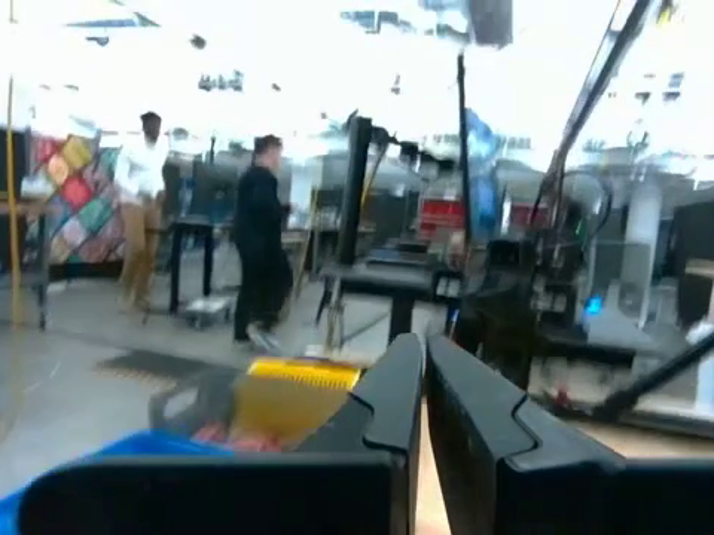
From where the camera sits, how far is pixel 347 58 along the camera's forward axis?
416.8cm

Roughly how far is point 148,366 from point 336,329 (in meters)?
2.413

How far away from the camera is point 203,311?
441.2 cm

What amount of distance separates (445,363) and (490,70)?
4.195m

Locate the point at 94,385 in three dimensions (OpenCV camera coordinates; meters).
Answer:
(-1.525, 0.689, 2.860)

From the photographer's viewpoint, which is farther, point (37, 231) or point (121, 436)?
point (37, 231)

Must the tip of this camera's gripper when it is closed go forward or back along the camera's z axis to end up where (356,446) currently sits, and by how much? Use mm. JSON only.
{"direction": "back", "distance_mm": 50}

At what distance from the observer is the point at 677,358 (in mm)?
661

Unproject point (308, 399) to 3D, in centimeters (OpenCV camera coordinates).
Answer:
(-5.6, 15.6, 57.4)

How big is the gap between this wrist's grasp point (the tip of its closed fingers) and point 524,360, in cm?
65.8

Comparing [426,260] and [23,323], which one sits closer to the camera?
[426,260]

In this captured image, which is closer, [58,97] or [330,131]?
[330,131]

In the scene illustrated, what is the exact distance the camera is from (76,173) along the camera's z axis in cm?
512.5

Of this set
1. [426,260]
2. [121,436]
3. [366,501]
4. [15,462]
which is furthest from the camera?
[121,436]

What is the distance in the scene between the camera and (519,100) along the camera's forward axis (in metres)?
3.830

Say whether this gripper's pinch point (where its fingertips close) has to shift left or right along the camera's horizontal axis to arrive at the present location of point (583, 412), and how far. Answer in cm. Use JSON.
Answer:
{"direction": "right", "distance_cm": 32.2}

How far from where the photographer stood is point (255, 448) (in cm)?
54.6

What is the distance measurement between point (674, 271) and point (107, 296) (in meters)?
5.413

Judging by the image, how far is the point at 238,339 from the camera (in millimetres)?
4002

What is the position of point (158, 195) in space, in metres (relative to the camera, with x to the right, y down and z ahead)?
(-1.709, -0.623, 4.245)

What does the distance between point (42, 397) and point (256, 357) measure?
4.413 ft

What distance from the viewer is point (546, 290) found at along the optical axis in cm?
59.1

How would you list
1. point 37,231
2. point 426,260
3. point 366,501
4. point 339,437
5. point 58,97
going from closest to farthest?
point 366,501, point 339,437, point 426,260, point 37,231, point 58,97

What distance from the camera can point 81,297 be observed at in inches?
196.64

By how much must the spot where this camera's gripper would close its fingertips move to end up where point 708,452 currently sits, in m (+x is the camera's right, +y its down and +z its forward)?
(0.460, 0.230, 0.511)

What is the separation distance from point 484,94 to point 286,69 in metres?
1.737

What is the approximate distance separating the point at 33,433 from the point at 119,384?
25.99 inches
